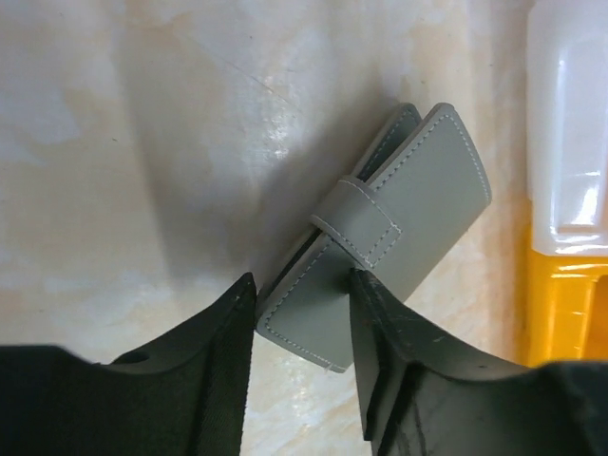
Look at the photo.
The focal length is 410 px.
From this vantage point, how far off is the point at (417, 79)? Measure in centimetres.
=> 16.5 centimetres
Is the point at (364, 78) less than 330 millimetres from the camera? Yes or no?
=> Yes
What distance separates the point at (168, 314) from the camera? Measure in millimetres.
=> 154 millimetres
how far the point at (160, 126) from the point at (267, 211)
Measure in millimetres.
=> 50 millimetres
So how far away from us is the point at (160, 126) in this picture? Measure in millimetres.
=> 127 millimetres
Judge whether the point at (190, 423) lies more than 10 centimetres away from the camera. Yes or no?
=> No
